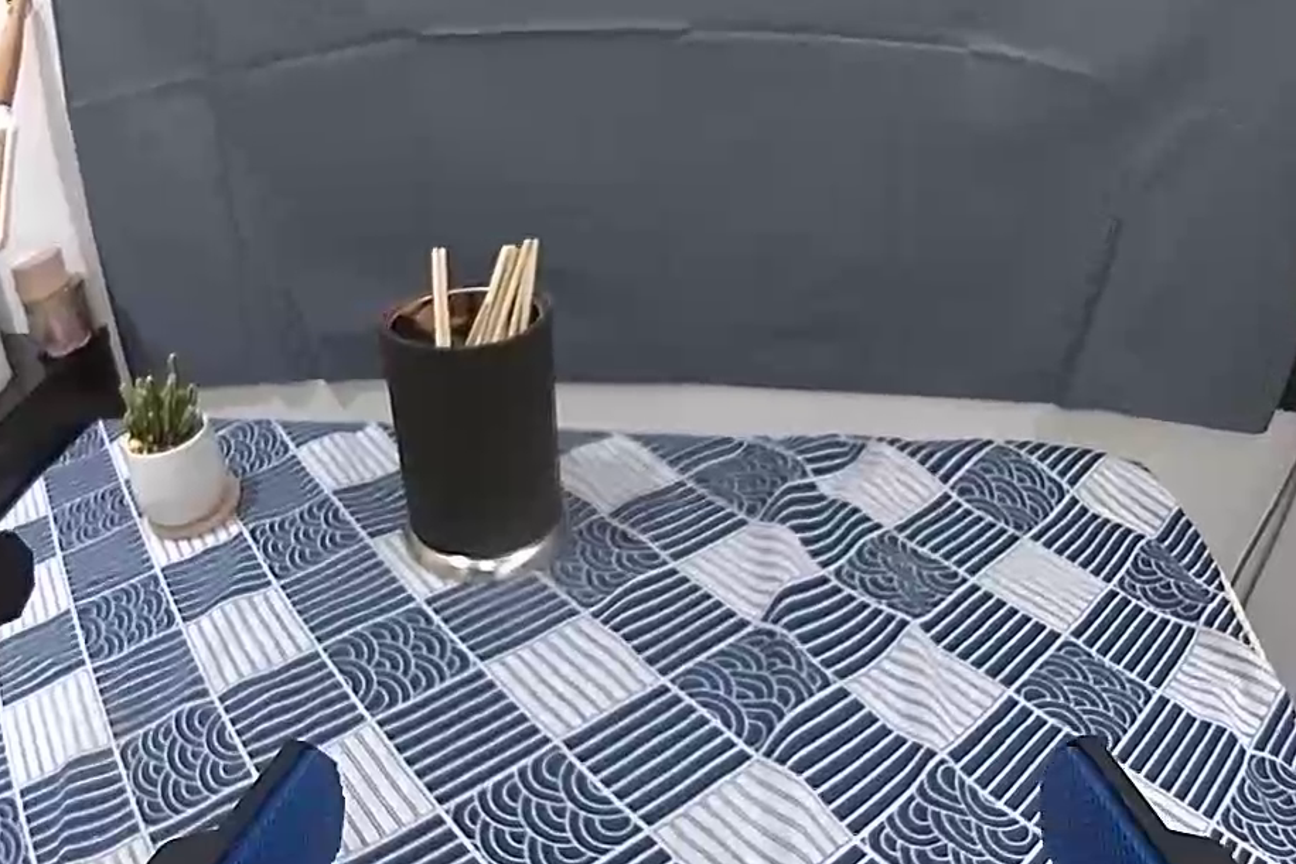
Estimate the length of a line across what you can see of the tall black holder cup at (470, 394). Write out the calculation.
Physical size ≈ 18.9 cm
Opposite edges: (462, 290), (484, 577)
Size in the image = √((484 − 462)² + (577 − 290)²) = 288 px
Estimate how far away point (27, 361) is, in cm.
68.3
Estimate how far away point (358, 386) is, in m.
0.77
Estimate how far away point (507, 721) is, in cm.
46.1
